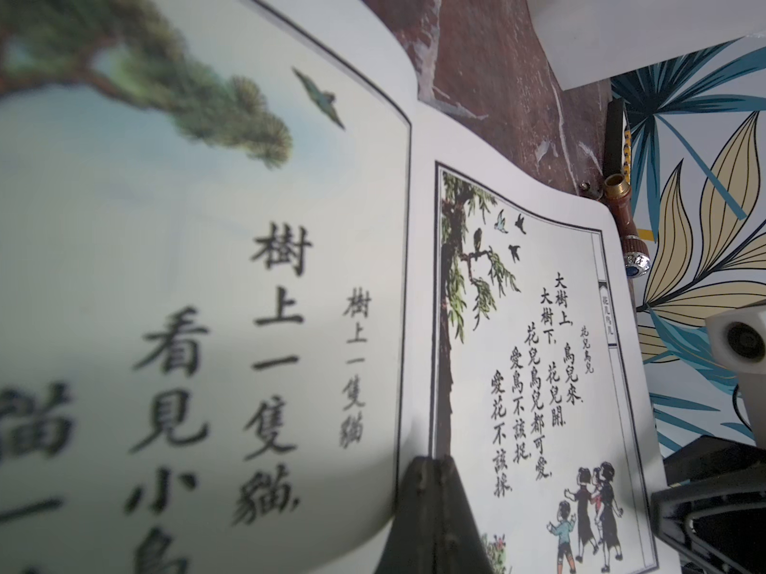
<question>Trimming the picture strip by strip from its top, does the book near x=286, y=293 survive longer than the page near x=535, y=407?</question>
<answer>no</answer>
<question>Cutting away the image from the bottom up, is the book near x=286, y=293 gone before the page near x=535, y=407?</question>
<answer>no</answer>
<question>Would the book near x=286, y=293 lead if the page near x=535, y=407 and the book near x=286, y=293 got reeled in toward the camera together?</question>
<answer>yes</answer>
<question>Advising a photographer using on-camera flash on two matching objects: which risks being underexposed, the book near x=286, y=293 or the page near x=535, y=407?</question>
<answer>the page</answer>
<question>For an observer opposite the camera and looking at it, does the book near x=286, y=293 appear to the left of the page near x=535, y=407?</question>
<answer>no</answer>
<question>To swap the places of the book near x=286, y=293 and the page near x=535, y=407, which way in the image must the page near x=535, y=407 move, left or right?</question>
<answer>left</answer>
